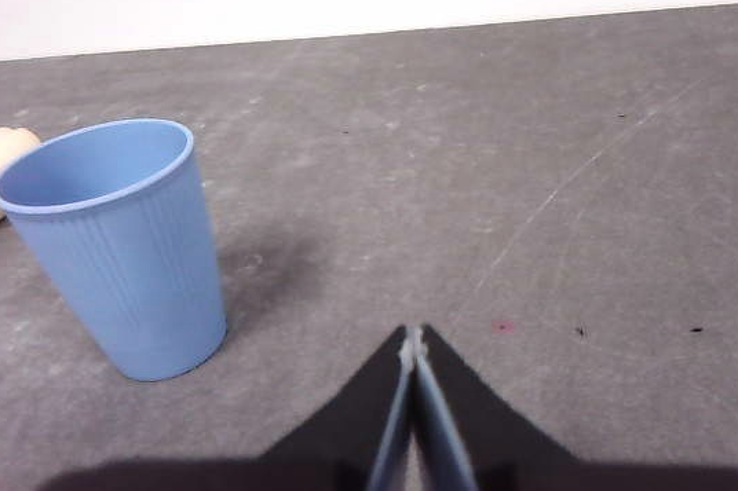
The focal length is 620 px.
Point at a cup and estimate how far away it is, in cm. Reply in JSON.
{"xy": [105, 201], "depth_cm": 23.3}
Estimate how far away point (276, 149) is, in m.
0.499
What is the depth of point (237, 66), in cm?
69.3
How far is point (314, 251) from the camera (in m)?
0.373
